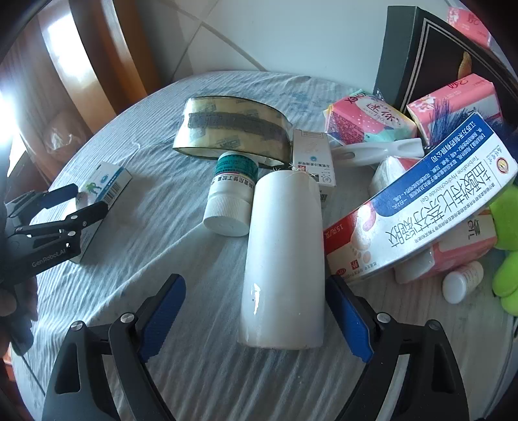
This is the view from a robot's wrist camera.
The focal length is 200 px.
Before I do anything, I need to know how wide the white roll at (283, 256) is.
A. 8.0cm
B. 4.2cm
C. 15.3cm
B.
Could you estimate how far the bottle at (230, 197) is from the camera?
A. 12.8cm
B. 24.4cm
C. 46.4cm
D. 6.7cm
A.
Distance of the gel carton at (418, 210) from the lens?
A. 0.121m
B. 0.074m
B.
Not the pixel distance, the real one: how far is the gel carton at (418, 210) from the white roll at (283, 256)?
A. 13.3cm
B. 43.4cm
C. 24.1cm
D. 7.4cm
D.
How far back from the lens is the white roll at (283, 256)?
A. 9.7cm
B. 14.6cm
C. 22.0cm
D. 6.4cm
A.
